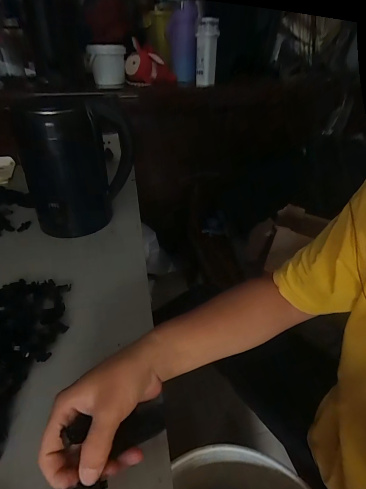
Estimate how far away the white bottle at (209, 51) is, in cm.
80.9
